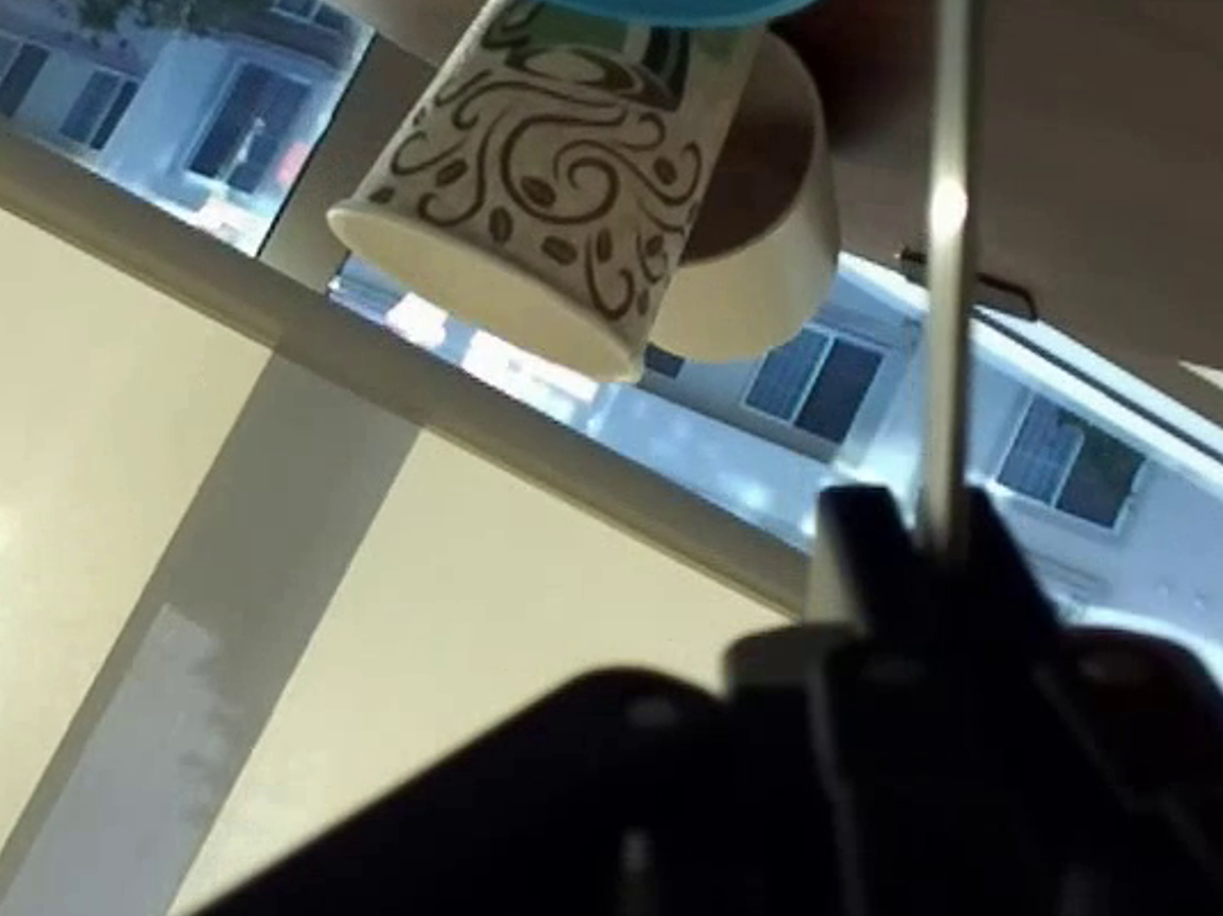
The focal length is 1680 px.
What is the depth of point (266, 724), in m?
0.898
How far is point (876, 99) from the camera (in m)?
0.481
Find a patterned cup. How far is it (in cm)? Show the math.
Location: (525, 202)
Endpoints: (416, 108), (695, 211)
Span in the image = √((695 − 416)² + (211 − 108)²) = 297 px
Real span ≈ 7.0 cm
Distance from the camera = focal length × real span ÷ span in the image = 1680 × 7.0 ÷ 297 = 39.6 cm
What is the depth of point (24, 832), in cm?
86.8
